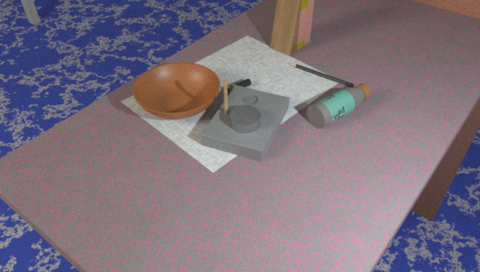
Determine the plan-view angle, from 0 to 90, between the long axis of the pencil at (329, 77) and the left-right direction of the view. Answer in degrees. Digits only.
35
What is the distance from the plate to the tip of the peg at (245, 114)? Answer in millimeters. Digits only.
18
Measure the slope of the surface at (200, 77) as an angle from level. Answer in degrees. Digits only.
52
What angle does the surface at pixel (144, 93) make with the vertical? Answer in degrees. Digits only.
39
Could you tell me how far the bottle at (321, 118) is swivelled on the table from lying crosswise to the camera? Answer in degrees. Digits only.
36
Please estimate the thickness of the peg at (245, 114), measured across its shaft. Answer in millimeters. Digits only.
51
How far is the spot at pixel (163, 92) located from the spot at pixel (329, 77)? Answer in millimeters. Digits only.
321
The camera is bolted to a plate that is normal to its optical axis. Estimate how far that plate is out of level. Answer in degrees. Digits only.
47
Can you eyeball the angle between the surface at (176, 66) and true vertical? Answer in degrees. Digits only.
24
